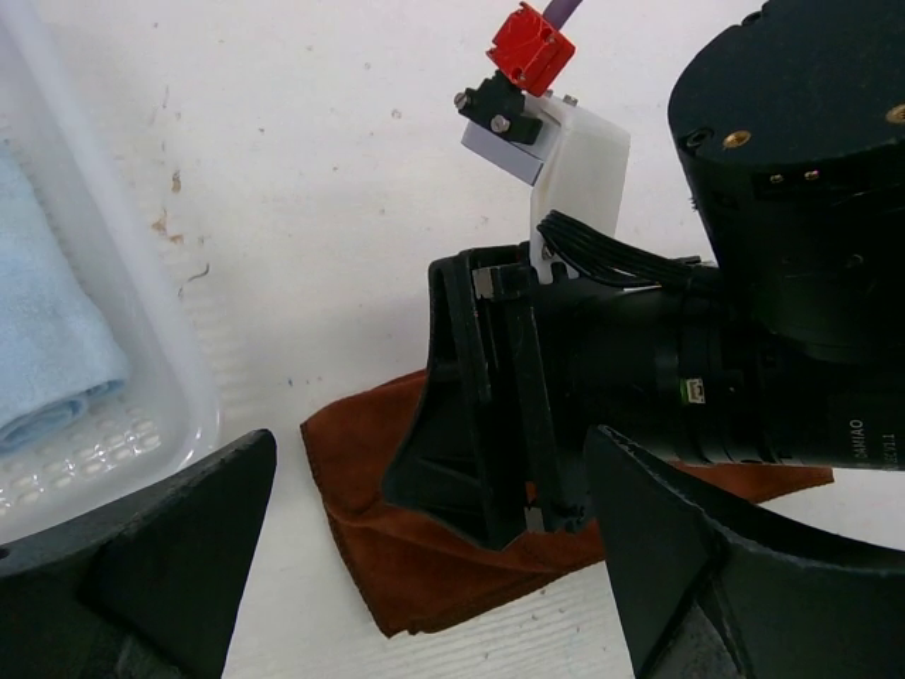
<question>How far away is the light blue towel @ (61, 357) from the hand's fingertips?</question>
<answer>Distance is 22 cm.</answer>
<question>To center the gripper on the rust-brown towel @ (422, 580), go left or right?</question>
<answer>Left, as far as I can tell.</answer>
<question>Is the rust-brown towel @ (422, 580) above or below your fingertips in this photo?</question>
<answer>In the photo, the rust-brown towel @ (422, 580) is below the fingertips.</answer>
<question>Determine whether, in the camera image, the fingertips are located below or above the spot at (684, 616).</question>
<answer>In the camera image, the fingertips are above the spot at (684, 616).</answer>
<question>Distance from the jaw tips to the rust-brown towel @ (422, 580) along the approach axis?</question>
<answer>The rust-brown towel @ (422, 580) is 3 cm ahead.</answer>
